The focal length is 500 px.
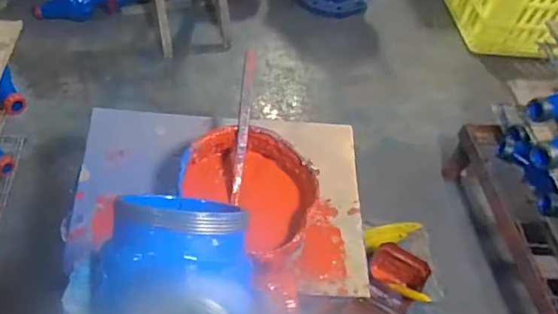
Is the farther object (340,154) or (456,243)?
(456,243)

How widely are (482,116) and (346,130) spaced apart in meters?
0.58

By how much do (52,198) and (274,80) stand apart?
0.59m

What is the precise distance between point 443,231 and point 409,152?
0.621ft

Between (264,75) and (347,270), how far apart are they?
26.72 inches

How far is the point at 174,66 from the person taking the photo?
46.82 inches

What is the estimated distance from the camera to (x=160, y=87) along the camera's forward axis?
3.802 ft

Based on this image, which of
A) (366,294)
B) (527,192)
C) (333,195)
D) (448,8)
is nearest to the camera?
(366,294)

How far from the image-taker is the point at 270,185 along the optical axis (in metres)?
0.70

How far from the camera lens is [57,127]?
997 mm

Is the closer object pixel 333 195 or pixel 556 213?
pixel 333 195

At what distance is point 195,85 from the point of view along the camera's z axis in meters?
1.19

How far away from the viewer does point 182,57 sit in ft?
3.92

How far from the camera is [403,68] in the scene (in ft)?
4.34

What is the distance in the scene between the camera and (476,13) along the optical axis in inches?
54.16

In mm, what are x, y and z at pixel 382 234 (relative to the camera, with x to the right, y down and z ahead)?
(172, 136, 923)

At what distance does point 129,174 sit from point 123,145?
4.4 centimetres

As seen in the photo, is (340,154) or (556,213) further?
(556,213)

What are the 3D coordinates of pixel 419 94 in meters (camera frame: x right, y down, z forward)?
(0.316, -0.148, 1.267)

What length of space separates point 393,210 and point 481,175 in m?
0.19

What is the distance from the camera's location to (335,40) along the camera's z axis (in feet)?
4.47

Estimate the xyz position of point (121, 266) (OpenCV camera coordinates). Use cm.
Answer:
(-9.1, 6.3, 27.4)

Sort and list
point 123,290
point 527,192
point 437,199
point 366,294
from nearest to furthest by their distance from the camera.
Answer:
point 123,290, point 366,294, point 527,192, point 437,199
